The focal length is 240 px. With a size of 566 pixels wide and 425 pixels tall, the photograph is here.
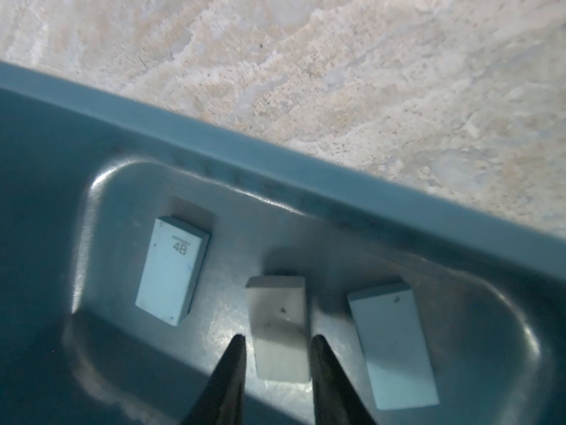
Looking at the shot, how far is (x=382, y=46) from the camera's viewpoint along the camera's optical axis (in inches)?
3.77

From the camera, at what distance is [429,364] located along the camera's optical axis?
0.306 feet

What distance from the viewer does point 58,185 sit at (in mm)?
109

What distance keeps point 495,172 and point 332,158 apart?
0.205ft

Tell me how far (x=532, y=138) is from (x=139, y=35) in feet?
0.567

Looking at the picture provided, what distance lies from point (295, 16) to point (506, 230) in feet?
0.347

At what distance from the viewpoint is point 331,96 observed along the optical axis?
0.101 meters

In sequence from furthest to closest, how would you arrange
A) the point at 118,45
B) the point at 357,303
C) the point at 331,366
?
the point at 118,45 → the point at 357,303 → the point at 331,366

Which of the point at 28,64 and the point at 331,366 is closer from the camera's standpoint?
the point at 331,366

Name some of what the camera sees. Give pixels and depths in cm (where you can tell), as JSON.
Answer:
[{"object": "grey eraser", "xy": [277, 313], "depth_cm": 10.3}, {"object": "storage box", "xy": [287, 173]}, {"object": "plain pale eraser", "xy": [394, 345], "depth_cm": 9.5}, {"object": "pale blue eraser", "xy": [171, 270], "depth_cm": 11.0}]

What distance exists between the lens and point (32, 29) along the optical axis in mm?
126

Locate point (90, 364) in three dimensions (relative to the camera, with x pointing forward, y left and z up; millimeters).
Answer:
(138, 113, -83)

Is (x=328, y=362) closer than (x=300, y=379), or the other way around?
(x=328, y=362)

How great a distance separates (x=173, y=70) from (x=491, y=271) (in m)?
0.155

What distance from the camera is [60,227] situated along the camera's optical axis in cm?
11.8

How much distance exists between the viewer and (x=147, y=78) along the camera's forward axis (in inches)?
4.58

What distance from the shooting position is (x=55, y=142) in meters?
0.094

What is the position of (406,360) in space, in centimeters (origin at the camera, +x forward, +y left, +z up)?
(9.5, -4.9, -5.4)
